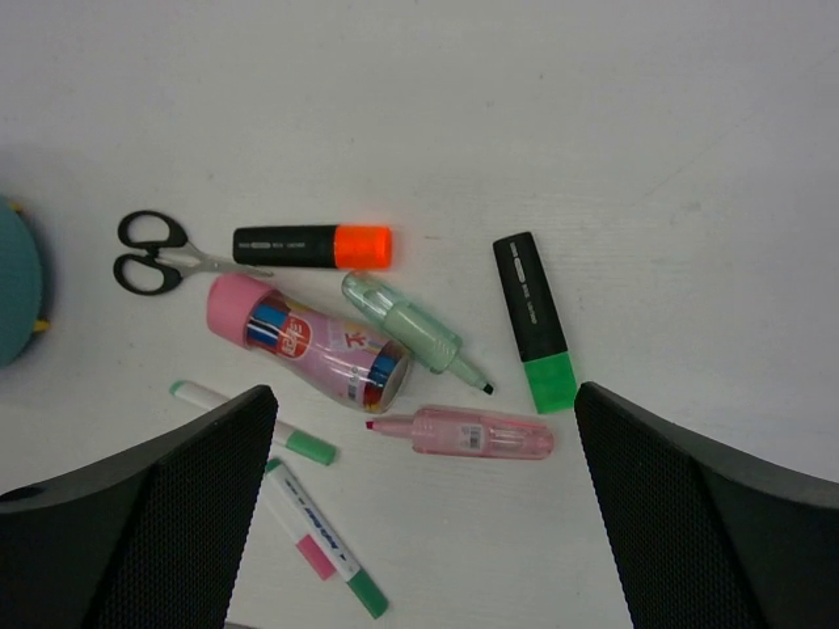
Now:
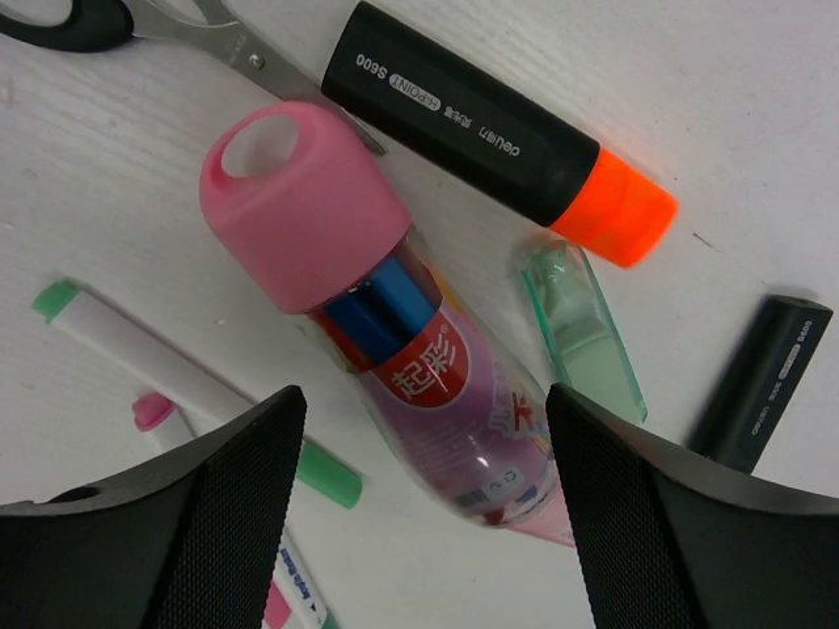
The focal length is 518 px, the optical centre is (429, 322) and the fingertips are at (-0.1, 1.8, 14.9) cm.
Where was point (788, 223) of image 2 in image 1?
[472, 206]
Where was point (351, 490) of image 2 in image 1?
[325, 451]
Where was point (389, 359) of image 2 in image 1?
[276, 343]
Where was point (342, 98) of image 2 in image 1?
[244, 261]
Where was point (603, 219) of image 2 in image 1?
[353, 253]
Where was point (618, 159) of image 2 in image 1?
[346, 226]
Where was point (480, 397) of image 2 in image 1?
[320, 340]
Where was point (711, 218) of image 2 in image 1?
[428, 226]
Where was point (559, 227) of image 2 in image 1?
[338, 265]
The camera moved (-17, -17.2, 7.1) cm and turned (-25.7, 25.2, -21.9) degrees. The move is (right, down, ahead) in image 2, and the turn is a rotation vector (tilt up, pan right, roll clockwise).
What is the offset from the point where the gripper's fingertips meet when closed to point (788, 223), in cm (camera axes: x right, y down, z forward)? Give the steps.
In image 1: (472, 206)
Lens distortion: small
Without the rotation = (472, 206) rotated by (25.7, -25.2, 21.9) degrees = (329, -114)
Shift in x = 329 - 788 = -459 px
Pixels from centre = 329 - 429 = -100 px
Depth = (focal length × move right - pixels from centre × move ahead) / shift = (518 × (-17) - (-100) × 7.1) / (-459) = (-8806 - (-710)) / (-459) = -8096 / (-459) = 17.6 cm
Right of the camera ≈ 12.4 cm
Down from the camera ≈ -3.4 cm
From the fingertips = (right, down, depth) - fingertips = (12.4, -3.4, 17.6) - (-0.1, 1.8, 14.9) = (12.5, -5.2, 2.7) cm
Is that point where the fingertips would close? no
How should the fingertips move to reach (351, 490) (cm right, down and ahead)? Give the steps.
In image 1: (325, 451)
Lens distortion: small
Without the rotation = (325, 451) rotated by (25.7, -25.2, 21.9) degrees = (40, 105)
Shift in y = 105 - 490 = -385 px
Pixels from centre = 105 - 322 = -217 px
Depth = (focal length × move down - pixels from centre × move ahead) / shift = (518 × (-17.2) - (-217) × 7.1) / (-385) = (-8909.6 - (-1540.7)) / (-385) = -7368.9 / (-385) = 19.1 cm
Right of the camera = (x - centre x) × depth / focal length = (351 - 429) × 19.1 / 518 = -2.9 cm
Down from the camera = (y - centre y) × depth / focal length = (490 - 322) × 19.1 / 518 = 6.2 cm
From the fingertips = (right, down, depth) - fingertips = (-2.9, 6.2, 19.1) - (-0.1, 1.8, 14.9) = (-2.8, 4.4, 4.2) cm
Is that point where the fingertips would close? no
